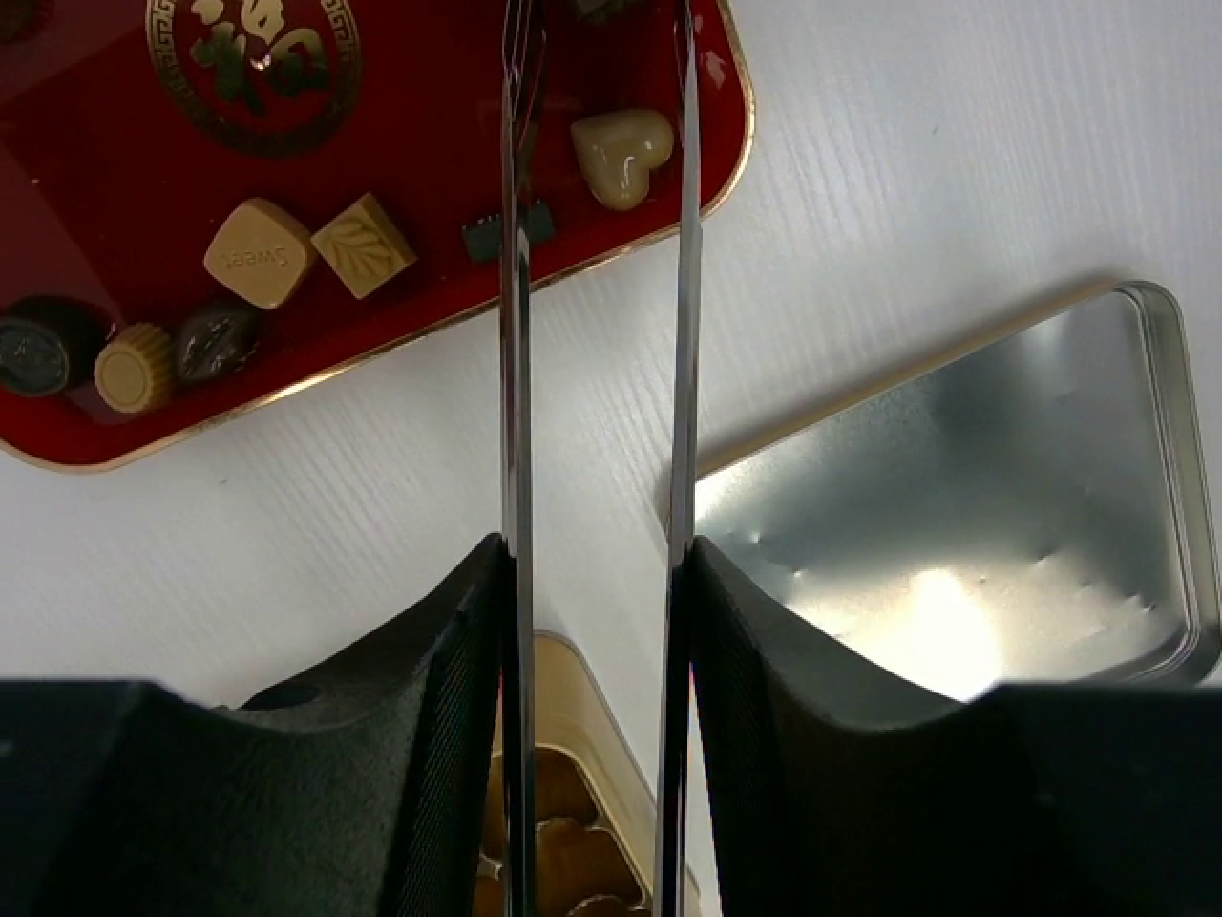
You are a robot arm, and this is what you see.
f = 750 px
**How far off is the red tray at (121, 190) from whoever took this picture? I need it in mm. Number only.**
211

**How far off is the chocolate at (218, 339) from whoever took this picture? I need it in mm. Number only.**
219

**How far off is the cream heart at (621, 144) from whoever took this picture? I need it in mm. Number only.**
208

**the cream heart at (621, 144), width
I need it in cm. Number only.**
2.7

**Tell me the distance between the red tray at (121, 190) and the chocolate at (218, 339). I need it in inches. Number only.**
1.9

